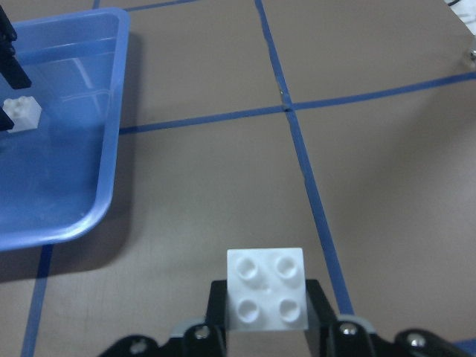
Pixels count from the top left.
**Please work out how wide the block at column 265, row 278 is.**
~3.1 cm

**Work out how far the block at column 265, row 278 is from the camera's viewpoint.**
~14.0 cm

